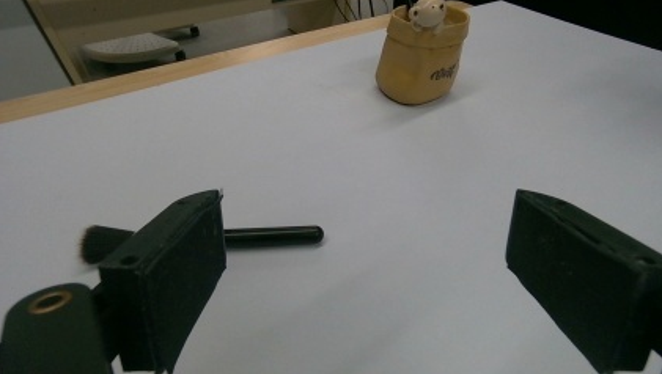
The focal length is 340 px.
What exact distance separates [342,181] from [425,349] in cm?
13.3

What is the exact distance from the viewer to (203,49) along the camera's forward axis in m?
1.826

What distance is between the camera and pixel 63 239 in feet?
0.729

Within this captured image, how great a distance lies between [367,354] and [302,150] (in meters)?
0.174

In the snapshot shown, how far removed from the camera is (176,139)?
11.95 inches

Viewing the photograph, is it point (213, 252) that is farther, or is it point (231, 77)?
point (231, 77)

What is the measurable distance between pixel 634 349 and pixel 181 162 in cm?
28.6

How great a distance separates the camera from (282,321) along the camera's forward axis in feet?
0.612

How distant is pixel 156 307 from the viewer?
0.064 m

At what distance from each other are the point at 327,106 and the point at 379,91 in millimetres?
64

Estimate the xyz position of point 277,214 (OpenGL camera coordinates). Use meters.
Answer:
(-0.038, -0.020, -0.243)

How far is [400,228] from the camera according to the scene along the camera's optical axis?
0.235m

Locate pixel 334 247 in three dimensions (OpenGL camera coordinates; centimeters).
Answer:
(0.2, -3.9, -22.3)

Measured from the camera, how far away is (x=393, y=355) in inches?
6.88

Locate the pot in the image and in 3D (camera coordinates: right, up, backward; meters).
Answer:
(422, 54), at (0.084, 0.122, -0.312)

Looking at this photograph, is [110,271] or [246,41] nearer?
[110,271]

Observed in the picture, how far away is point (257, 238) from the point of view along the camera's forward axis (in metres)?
0.218

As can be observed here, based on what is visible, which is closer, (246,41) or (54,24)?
(54,24)
